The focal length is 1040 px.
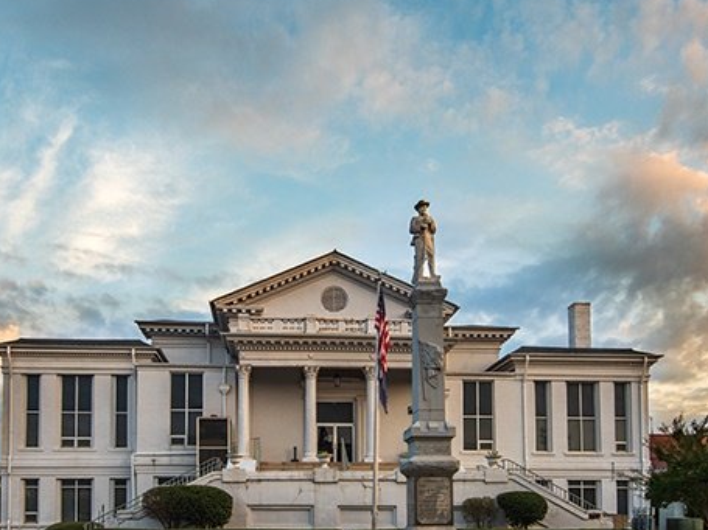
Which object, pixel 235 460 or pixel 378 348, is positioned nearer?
pixel 378 348

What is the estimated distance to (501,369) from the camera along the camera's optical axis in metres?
51.6

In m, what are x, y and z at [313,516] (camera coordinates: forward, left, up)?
(39.15, 1.53, -9.53)

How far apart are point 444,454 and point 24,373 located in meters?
33.3

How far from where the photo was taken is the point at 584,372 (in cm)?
5110

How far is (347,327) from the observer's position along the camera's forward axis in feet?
152

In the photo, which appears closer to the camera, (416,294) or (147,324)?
(416,294)

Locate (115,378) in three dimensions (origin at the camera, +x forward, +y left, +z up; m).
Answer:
(49.34, 11.37, -5.43)

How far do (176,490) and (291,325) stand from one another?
11551mm

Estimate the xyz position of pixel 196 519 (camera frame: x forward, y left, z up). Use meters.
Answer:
(36.42, 5.54, -9.00)

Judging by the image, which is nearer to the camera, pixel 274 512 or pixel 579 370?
pixel 274 512

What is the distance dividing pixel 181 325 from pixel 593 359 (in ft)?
66.4

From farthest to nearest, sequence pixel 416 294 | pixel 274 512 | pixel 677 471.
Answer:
pixel 274 512
pixel 677 471
pixel 416 294

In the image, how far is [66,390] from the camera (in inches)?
1931

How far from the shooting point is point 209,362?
50.8 m

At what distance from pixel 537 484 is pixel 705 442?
1329cm

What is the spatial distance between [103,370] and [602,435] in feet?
79.4

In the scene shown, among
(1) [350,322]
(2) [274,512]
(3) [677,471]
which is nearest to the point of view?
(3) [677,471]

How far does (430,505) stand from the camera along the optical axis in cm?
1984

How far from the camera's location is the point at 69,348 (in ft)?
160

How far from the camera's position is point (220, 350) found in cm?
5130

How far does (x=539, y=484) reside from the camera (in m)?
41.5

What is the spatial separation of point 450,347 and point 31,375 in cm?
1978
